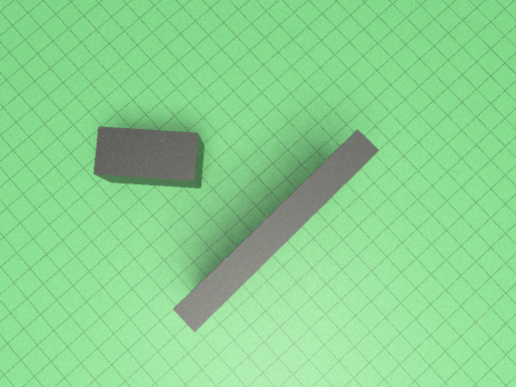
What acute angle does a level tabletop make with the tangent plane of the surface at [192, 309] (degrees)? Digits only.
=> 0
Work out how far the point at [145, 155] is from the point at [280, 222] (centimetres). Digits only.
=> 15.0
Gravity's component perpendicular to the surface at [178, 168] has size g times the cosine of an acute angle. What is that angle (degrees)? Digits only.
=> 0
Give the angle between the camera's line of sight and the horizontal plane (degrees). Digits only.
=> 83
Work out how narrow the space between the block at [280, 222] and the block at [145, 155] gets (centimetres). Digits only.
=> 7.0
